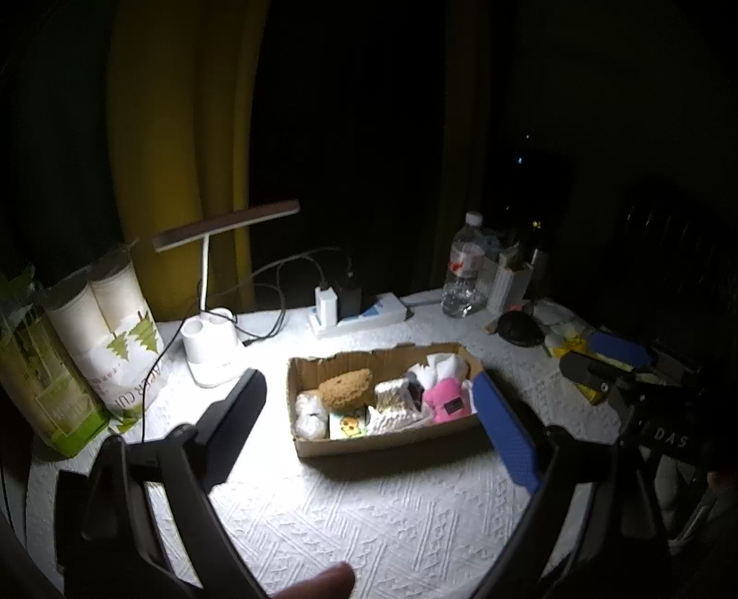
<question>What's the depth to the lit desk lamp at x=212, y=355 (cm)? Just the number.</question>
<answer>40.5</answer>
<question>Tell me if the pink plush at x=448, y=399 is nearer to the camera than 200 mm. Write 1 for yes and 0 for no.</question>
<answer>0</answer>
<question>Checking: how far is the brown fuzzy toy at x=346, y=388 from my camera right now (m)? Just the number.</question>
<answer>0.326</answer>
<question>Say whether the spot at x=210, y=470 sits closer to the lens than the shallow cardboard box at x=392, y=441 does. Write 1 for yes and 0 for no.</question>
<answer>1</answer>
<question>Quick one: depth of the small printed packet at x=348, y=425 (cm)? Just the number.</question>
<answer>32.9</answer>
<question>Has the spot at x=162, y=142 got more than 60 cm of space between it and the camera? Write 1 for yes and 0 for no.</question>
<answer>0</answer>
